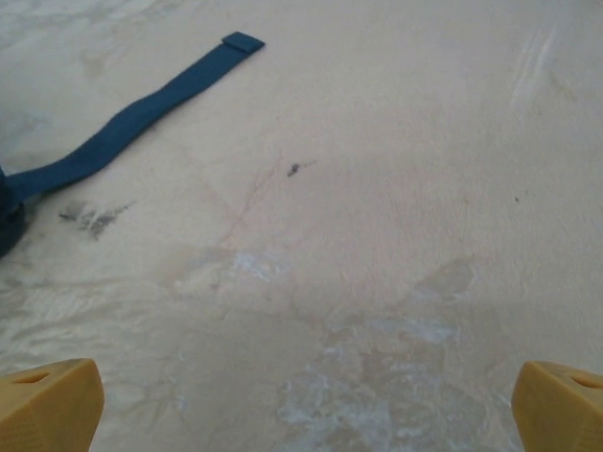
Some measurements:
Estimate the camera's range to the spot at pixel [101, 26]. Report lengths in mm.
299
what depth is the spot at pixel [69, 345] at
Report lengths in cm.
15.6
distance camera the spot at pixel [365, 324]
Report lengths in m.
0.152
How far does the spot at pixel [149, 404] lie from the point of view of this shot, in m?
0.140
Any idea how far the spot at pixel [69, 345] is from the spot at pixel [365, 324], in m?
0.112
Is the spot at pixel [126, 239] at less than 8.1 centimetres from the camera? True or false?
false
